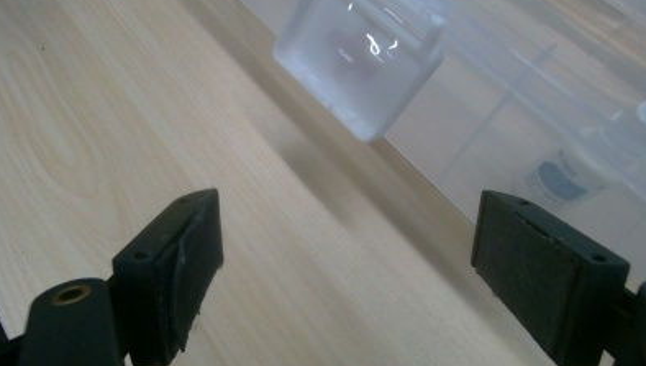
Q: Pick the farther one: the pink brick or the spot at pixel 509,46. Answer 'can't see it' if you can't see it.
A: can't see it
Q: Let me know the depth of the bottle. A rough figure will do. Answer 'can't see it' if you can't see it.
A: Around 17 cm.
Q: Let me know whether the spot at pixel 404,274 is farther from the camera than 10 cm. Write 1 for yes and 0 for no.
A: 1
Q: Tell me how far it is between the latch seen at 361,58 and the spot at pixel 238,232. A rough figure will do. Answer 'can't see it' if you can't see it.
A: Around 11 cm.
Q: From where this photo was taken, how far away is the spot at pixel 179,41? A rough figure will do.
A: Around 24 cm.
